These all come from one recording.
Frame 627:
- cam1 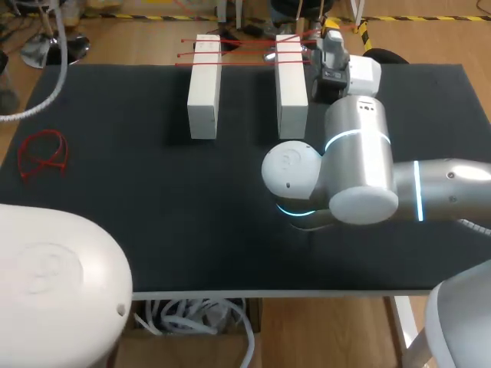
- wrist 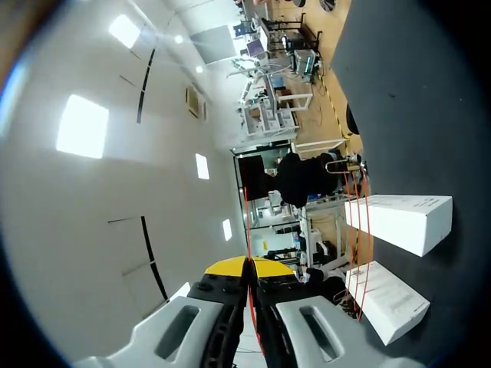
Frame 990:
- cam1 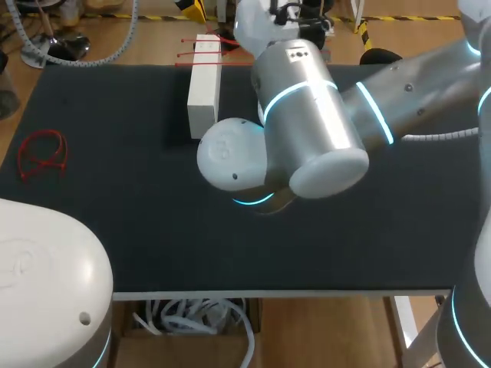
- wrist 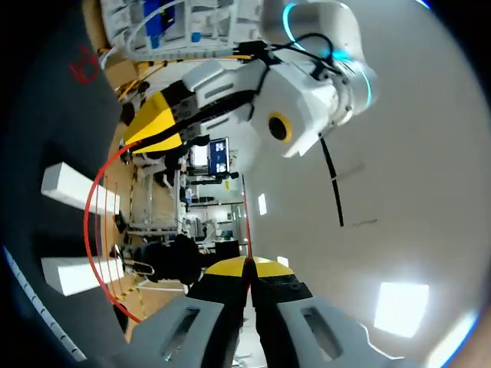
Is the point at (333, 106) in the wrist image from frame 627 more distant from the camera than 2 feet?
Yes

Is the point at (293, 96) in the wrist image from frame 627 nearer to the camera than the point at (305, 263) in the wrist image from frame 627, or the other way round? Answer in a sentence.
The point at (305, 263) in the wrist image from frame 627 is the nearer one.

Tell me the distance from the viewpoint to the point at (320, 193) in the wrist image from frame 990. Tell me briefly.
Somewhere near 7.1 feet.

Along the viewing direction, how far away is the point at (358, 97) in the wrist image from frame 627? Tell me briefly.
Maybe 1.1 feet.

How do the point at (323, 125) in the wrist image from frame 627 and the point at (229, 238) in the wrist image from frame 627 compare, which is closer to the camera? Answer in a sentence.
I'd say the point at (323, 125) in the wrist image from frame 627.

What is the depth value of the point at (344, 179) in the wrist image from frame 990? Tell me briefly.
5.5 feet from the camera.

